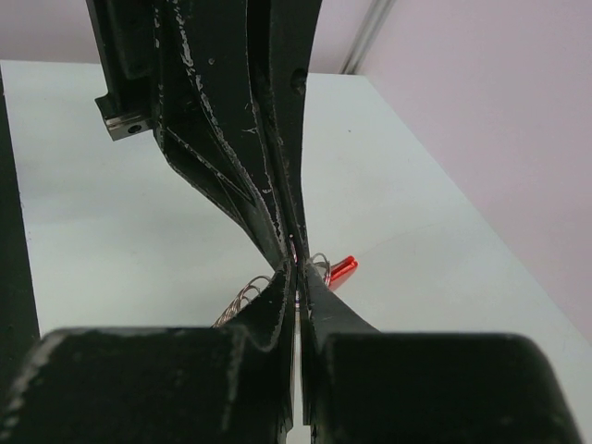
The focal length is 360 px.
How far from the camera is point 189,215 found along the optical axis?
0.461m

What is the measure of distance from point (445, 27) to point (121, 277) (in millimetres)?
705

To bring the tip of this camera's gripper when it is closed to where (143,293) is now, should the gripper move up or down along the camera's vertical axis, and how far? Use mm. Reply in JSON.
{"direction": "down", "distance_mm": 57}

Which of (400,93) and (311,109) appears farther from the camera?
(400,93)

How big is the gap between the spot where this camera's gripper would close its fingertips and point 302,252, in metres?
0.012

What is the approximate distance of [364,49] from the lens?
85.0cm

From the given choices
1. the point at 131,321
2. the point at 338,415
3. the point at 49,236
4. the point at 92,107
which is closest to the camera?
the point at 338,415

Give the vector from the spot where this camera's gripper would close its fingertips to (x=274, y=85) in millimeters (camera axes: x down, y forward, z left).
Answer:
(-65, -24, 8)

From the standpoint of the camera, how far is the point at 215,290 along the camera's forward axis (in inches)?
16.24

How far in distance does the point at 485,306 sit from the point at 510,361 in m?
0.592

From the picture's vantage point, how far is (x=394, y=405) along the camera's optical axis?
0.099ft

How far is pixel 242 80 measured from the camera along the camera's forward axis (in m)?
0.118

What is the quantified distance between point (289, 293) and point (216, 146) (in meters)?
0.079

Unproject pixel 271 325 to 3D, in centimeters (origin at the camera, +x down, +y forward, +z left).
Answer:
(2.2, 8.0, 0.6)

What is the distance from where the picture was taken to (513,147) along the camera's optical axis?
62.1 centimetres

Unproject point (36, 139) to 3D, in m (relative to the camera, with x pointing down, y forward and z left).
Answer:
(-0.107, 0.451, 0.332)

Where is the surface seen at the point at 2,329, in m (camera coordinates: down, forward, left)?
(0.095, 0.322, 0.268)

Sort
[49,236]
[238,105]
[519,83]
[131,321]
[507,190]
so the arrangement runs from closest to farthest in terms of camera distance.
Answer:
[238,105] < [131,321] < [49,236] < [519,83] < [507,190]

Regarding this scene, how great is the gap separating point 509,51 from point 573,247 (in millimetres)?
340

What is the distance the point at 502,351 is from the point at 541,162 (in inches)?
26.90

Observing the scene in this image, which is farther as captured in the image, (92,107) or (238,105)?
(92,107)

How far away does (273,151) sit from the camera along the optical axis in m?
0.139

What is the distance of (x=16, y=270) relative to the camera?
1.163 ft

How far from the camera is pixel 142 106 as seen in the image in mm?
156

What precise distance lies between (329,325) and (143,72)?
109 millimetres

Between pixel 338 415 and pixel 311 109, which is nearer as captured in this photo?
pixel 338 415

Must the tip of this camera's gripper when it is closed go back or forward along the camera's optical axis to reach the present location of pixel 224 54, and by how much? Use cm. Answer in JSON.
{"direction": "back", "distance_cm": 4.1}
